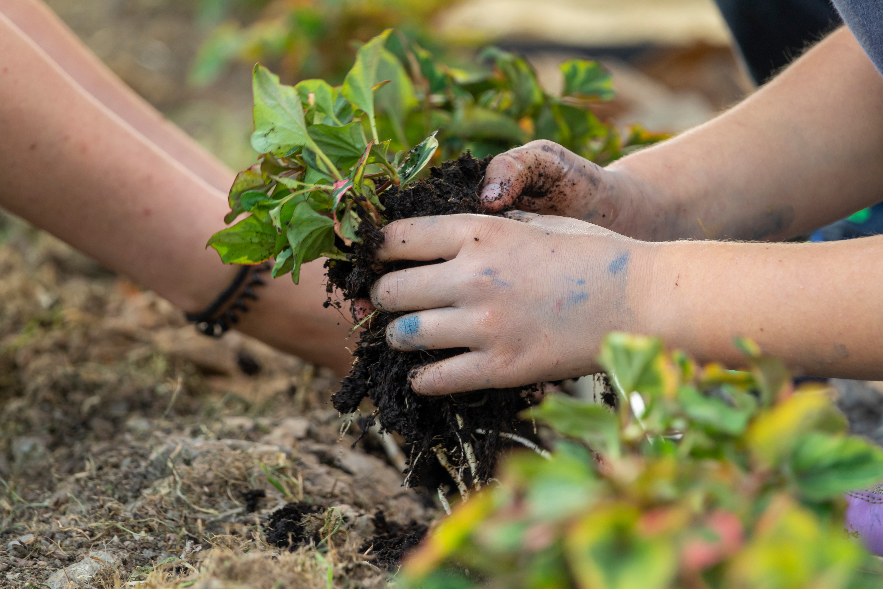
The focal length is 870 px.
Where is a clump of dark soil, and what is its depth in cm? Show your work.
Location: (392, 368)
Endpoints: (403, 191), (453, 477)
Apparent span = √((453 − 403)² + (477 − 191)²) = 290 px
Physical span ≈ 12.6 cm
Depth = focal length × physical span ÷ apparent span = 870 × 12.6 ÷ 290 = 37.8 cm
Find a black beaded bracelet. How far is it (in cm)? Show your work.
Location: (221, 306)
Endpoints: (200, 332), (268, 262)
Apparent span = √((268 − 200)² + (332 − 262)²) = 98 px
Physical span ≈ 5.8 cm
Depth = focal length × physical span ÷ apparent span = 870 × 5.8 ÷ 98 = 51.5 cm
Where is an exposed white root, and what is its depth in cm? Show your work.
Location: (469, 455)
Endpoints: (456, 413), (479, 490)
Apparent span = √((479 − 456)² + (490 − 413)²) = 80 px
Physical span ≈ 3.5 cm
Depth = focal length × physical span ÷ apparent span = 870 × 3.5 ÷ 80 = 38.1 cm
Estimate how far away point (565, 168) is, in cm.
39.6
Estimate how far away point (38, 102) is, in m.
0.447
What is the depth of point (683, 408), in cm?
22.6
